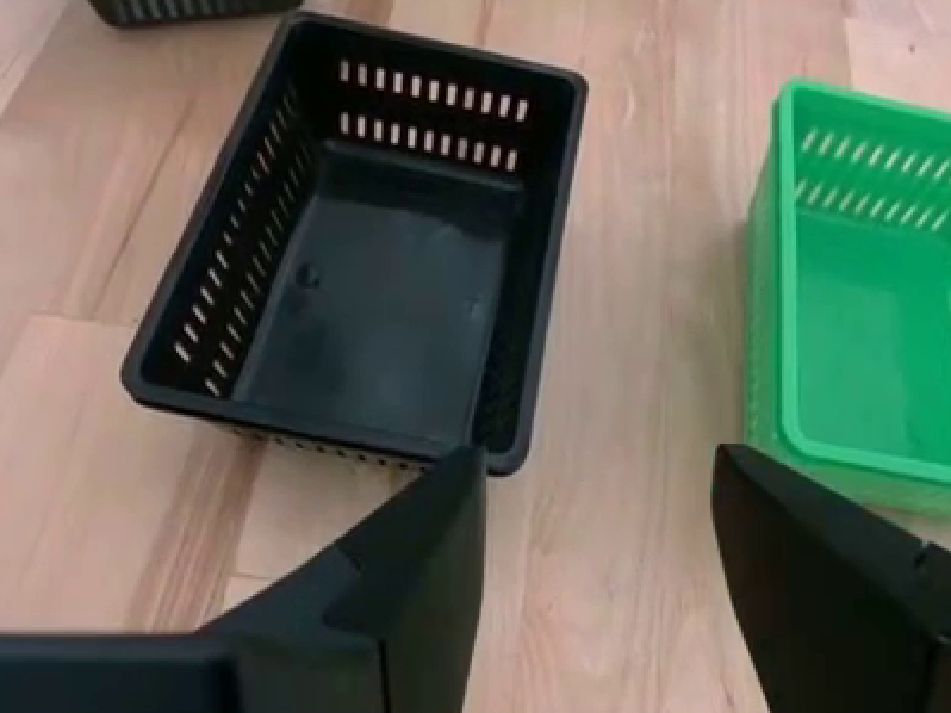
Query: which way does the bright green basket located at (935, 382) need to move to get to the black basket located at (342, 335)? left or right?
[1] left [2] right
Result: [1]
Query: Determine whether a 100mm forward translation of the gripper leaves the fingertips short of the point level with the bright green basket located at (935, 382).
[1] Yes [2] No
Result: [1]
